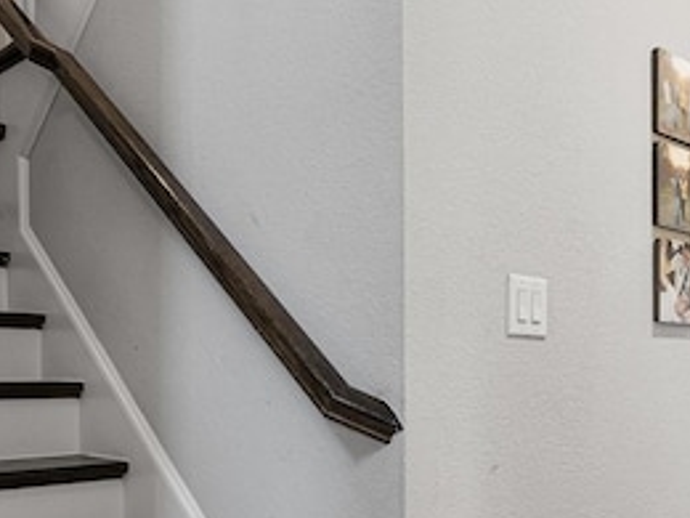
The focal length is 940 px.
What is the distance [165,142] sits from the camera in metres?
2.29

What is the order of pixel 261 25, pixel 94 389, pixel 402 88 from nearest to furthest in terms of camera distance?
pixel 402 88 → pixel 261 25 → pixel 94 389

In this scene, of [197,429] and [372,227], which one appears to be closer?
[372,227]

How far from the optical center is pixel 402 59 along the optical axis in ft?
5.36

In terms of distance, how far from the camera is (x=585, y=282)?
6.36ft

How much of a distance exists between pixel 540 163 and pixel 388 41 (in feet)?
1.36

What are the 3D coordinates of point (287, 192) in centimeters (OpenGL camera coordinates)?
(-10, 12, -188)

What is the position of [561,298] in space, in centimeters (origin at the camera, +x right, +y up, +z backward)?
(44, -8, -188)

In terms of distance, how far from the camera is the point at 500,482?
1737 mm

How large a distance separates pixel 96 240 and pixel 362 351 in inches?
45.1

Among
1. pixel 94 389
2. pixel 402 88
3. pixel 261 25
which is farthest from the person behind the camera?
pixel 94 389

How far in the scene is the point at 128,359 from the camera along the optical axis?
7.91ft

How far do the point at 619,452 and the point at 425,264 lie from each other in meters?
0.73

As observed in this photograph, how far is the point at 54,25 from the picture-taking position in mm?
2865

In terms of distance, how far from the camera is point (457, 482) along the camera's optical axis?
5.44 ft

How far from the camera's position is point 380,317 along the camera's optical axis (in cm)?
164

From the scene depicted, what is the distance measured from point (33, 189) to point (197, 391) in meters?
1.14

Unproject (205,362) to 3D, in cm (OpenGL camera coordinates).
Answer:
(-29, -23, -210)

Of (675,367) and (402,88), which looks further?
(675,367)

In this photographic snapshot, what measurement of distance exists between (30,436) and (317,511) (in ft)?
3.46

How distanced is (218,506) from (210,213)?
620 millimetres

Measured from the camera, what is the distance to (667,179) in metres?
2.18

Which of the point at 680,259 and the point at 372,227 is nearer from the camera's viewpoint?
the point at 372,227
